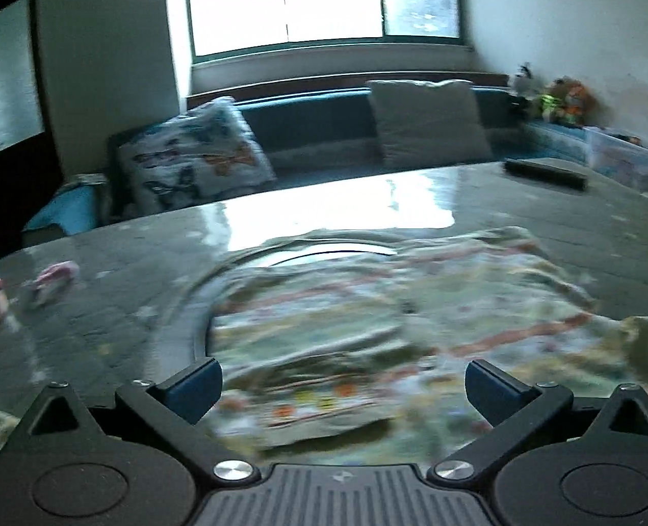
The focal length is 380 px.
(1) Range to pixel <586, 158>? Tell me briefly.
Solution: Depth: 1.46m.
(2) What's the depth to pixel <499, 3>? Tell me briefly.
Solution: 1.94m or so.
(3) How far off is the light garment at pixel <392, 314> from whoever took this picture? Tell me briefly.
Solution: Approximately 0.31m.
(4) The round disc at pixel <311, 256> — depth? Answer in a sentence.
Solution: The round disc at pixel <311, 256> sits about 0.42m away.
(5) Tell me the distance from the camera to pixel <614, 167>. Tell me briefly.
Solution: Close to 1.24m.
